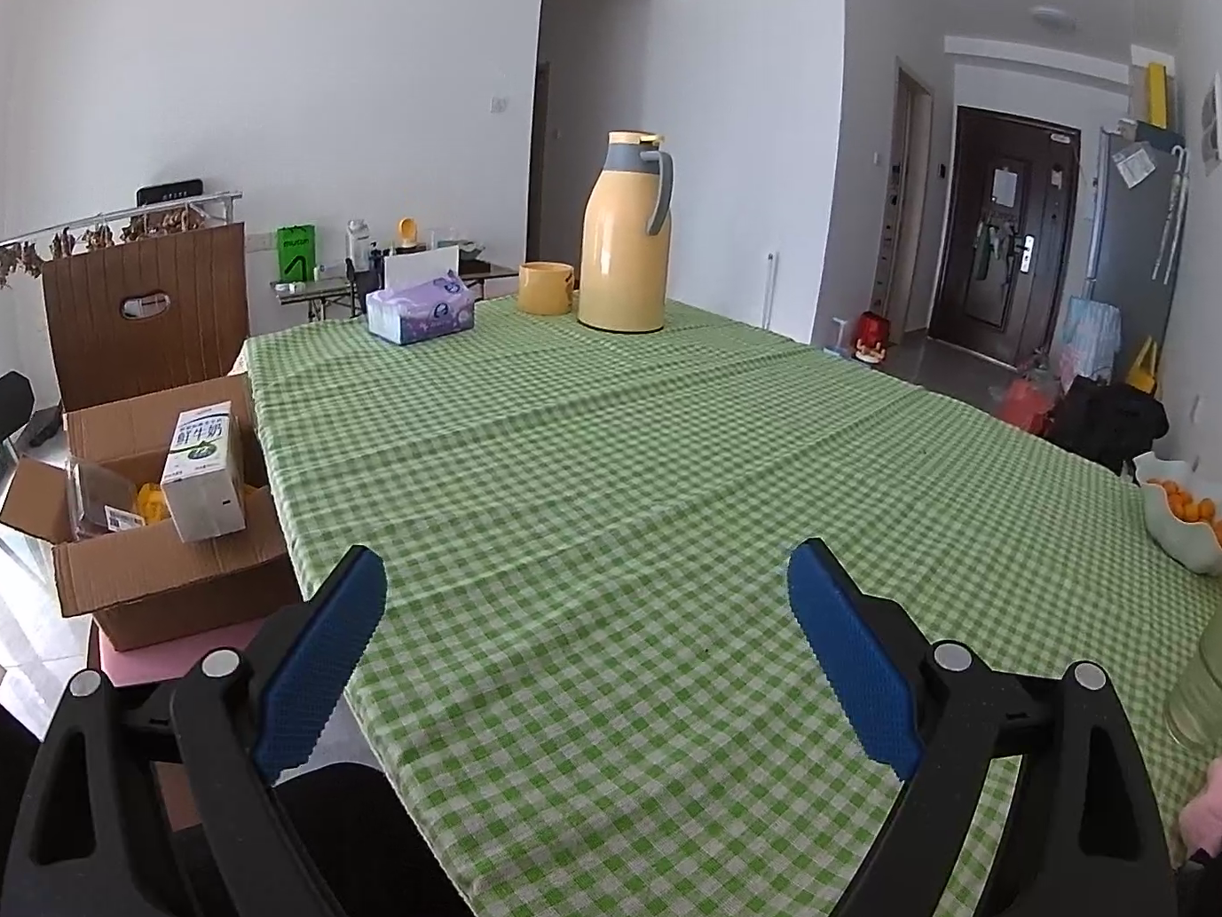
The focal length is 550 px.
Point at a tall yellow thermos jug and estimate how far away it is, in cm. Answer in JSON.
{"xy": [628, 209], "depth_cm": 74.1}
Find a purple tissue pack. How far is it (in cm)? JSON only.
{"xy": [426, 310], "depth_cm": 69.9}
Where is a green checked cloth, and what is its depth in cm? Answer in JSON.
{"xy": [589, 691], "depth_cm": 23.4}
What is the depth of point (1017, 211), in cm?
317.8
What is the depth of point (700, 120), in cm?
308.9
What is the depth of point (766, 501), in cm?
40.0
